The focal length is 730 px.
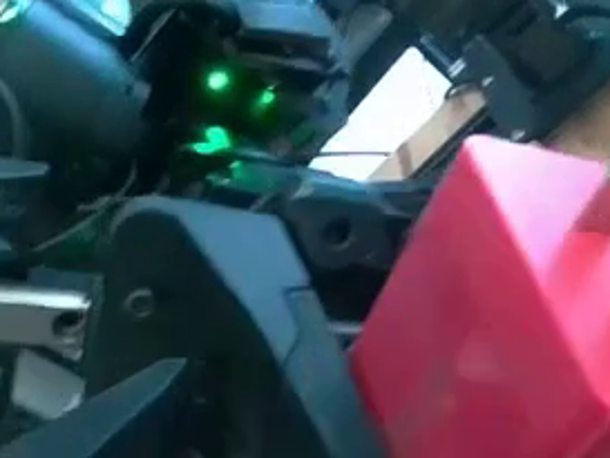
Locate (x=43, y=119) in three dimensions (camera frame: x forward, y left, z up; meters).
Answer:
(0.202, 0.070, 0.029)

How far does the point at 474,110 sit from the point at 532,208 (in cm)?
58.7

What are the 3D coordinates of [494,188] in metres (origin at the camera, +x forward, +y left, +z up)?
(0.086, -0.023, 0.005)

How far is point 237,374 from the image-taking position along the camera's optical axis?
118 mm

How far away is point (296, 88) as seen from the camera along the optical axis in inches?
9.90

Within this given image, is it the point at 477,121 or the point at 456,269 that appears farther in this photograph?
the point at 477,121

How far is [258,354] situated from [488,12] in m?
0.431

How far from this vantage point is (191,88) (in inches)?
9.14

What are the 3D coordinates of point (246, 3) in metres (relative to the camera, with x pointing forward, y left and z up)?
(0.247, 0.019, 0.075)

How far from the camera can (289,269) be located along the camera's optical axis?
0.127m

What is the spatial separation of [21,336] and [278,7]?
154mm

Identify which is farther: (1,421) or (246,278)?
(1,421)

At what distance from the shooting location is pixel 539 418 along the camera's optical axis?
72 mm

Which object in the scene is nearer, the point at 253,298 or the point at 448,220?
the point at 448,220

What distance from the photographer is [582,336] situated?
7.1 cm

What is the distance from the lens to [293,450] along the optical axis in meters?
0.106

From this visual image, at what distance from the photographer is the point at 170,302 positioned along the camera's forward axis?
127mm

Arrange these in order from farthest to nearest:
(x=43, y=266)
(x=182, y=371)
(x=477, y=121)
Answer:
(x=477, y=121), (x=43, y=266), (x=182, y=371)

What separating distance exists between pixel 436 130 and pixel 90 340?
0.587 metres

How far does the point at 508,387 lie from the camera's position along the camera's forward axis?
77 millimetres

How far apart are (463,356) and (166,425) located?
0.039 metres

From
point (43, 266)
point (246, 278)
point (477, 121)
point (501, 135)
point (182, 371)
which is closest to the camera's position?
point (182, 371)

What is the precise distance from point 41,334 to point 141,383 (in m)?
0.059
